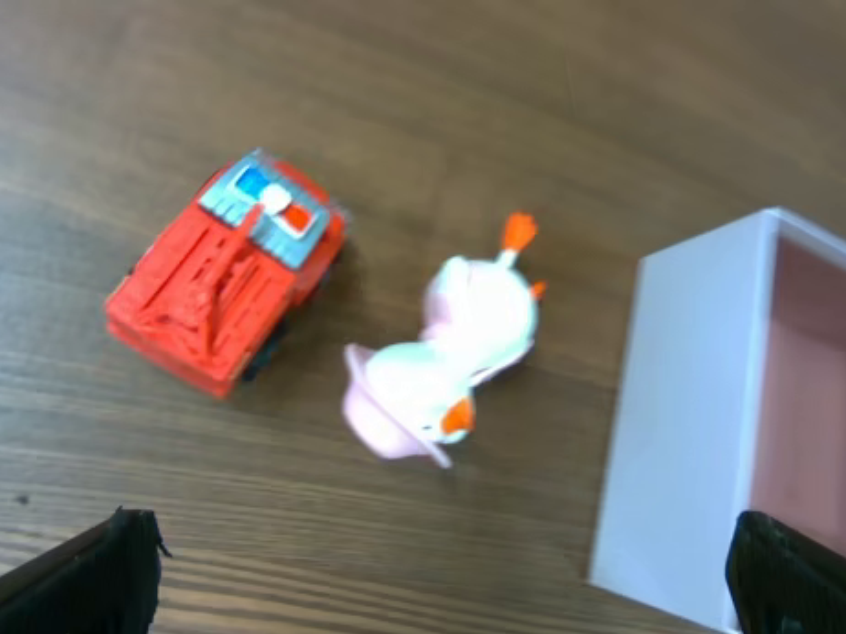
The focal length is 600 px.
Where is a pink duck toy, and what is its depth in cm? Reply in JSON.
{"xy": [407, 405], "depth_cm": 24.0}
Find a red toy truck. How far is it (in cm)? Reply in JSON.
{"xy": [233, 266], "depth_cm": 20.0}
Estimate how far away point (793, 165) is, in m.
0.43
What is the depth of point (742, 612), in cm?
9.2
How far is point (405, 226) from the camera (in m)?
0.30
